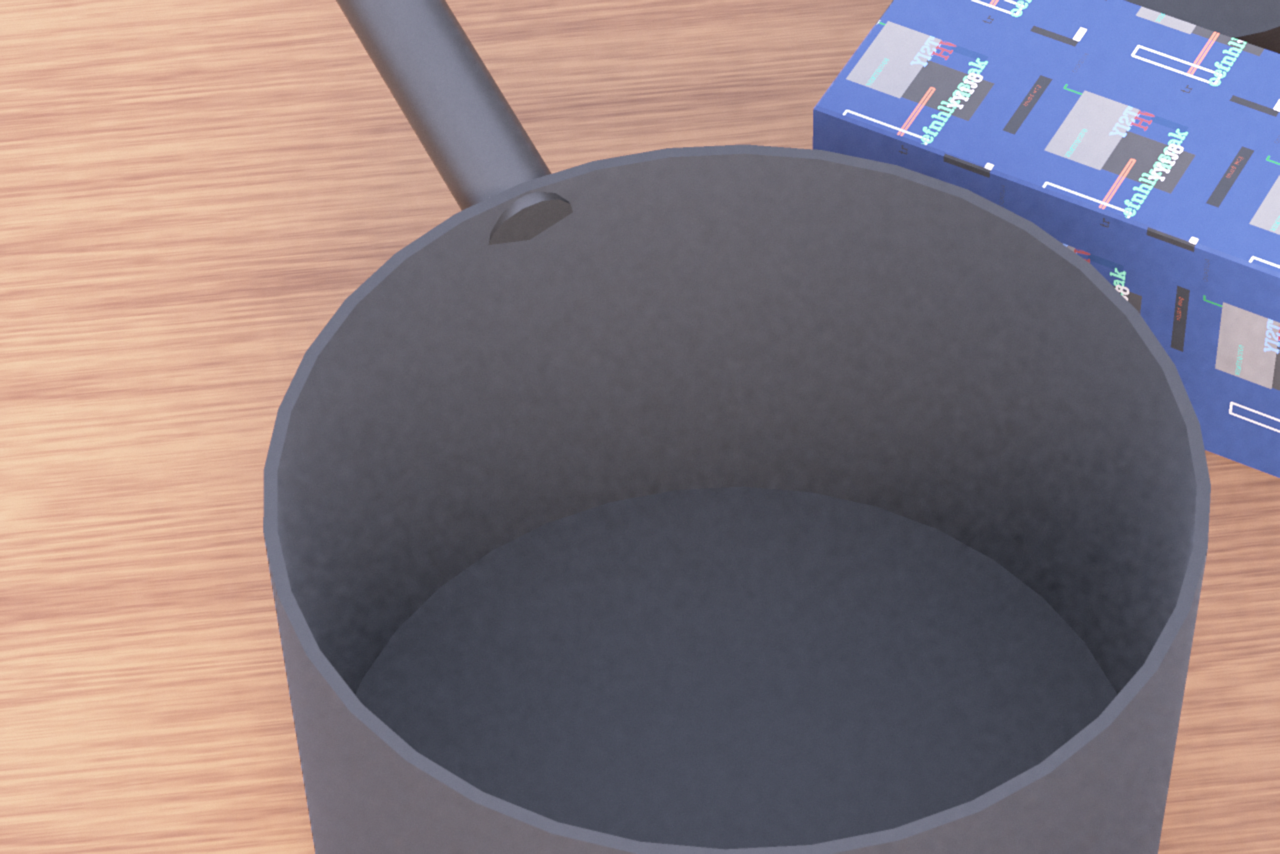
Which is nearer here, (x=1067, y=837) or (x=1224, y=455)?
(x=1067, y=837)

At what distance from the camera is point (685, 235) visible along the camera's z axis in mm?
1027

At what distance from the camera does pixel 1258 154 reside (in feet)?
3.513

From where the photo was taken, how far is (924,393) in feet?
3.440

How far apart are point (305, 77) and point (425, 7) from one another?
0.557ft

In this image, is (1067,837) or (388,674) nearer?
(1067,837)

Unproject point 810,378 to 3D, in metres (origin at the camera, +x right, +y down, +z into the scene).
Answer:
(0.040, -0.011, 1.059)

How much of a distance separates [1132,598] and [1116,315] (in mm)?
76

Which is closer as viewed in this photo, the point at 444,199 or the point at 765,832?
the point at 765,832

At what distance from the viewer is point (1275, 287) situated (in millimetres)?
1048

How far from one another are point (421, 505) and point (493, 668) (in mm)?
43

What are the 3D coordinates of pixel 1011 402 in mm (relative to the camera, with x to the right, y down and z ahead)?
(86, -6, 1031)

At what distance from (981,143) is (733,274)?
79 millimetres

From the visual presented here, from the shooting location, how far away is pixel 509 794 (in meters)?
1.028

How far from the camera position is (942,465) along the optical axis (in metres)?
1.063

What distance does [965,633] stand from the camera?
1.058m

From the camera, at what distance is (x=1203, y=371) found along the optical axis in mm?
1080

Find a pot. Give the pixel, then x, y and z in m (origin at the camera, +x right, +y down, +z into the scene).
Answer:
(726, 511), at (0.021, 0.020, 1.084)
